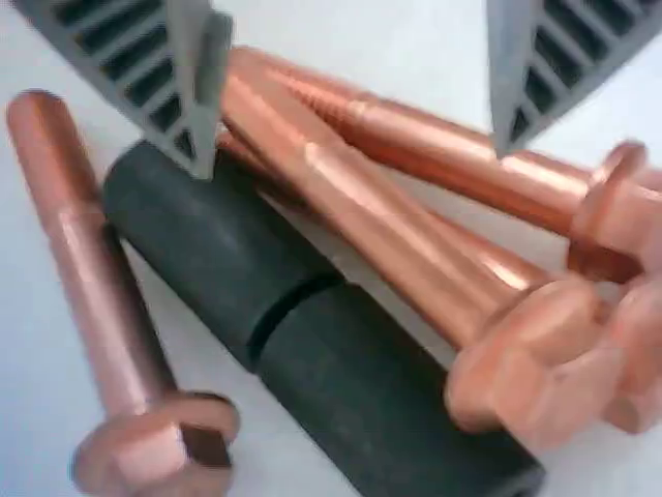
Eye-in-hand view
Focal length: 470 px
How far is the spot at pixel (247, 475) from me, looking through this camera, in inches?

7.7 inches.

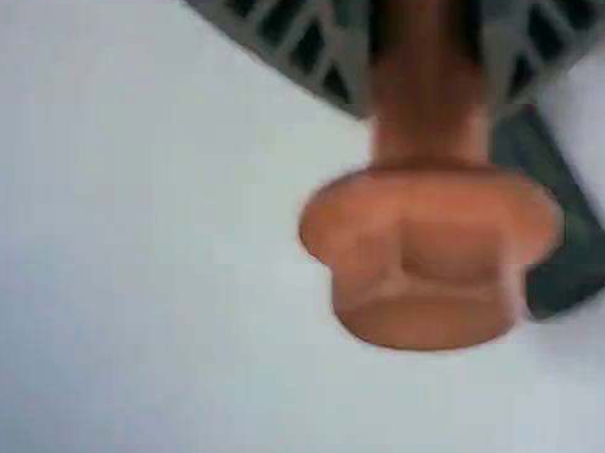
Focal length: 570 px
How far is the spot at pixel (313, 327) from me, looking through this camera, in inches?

8.6 inches.

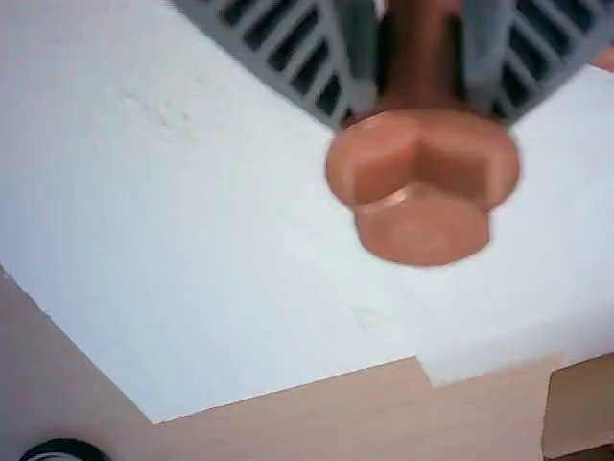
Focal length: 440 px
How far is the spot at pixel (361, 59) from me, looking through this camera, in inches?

2.7 inches.

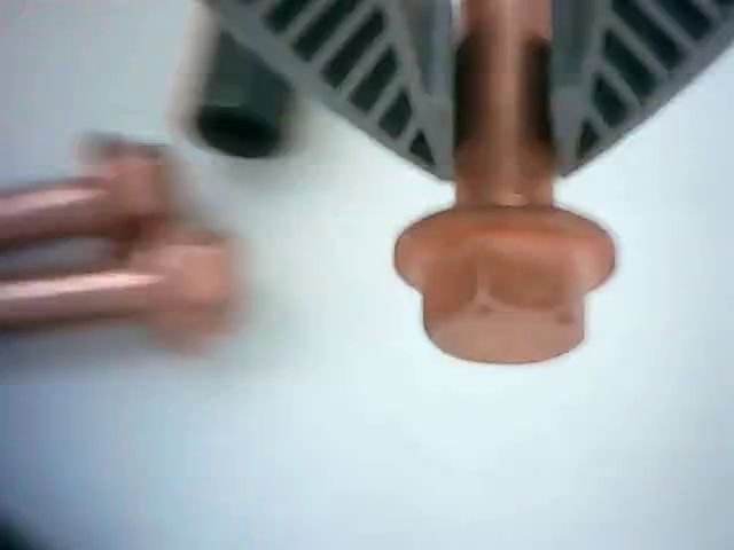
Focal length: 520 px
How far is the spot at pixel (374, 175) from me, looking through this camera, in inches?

6.4 inches.

